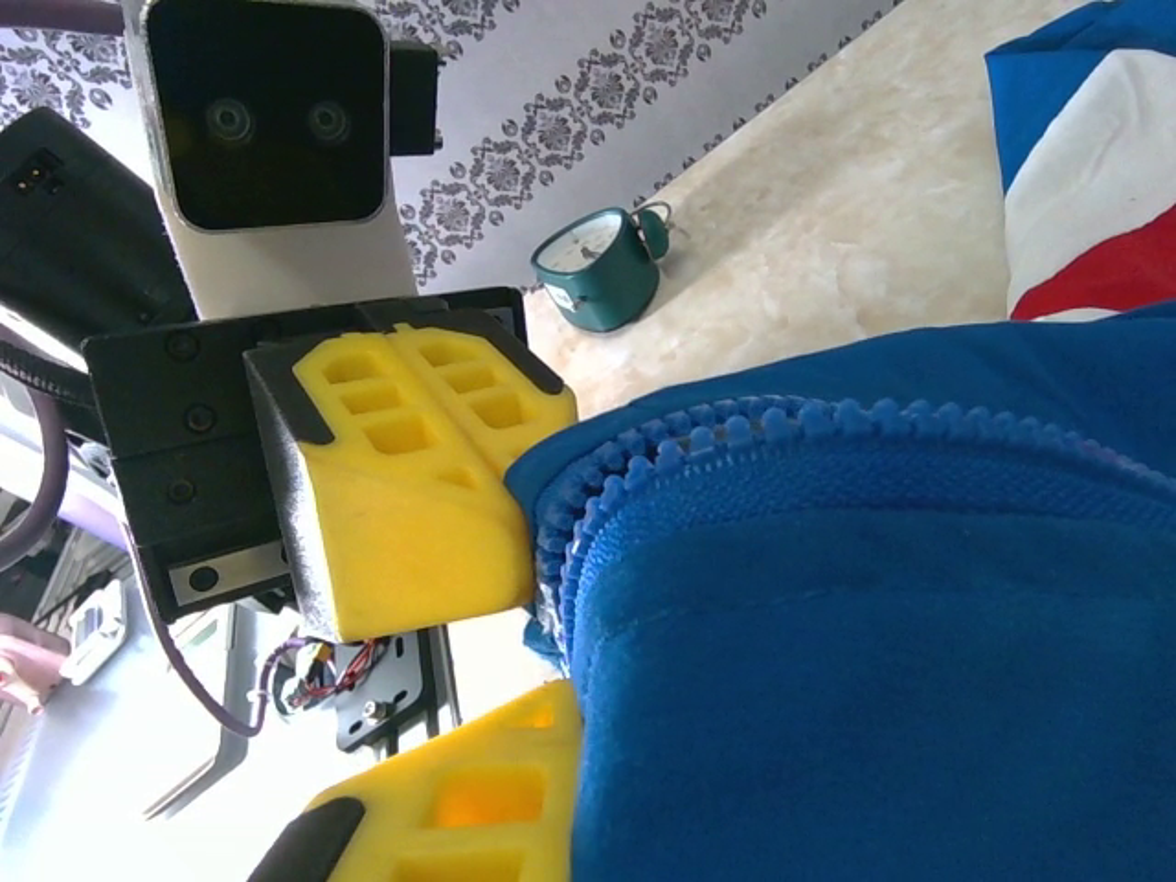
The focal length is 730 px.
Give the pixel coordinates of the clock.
(601, 261)
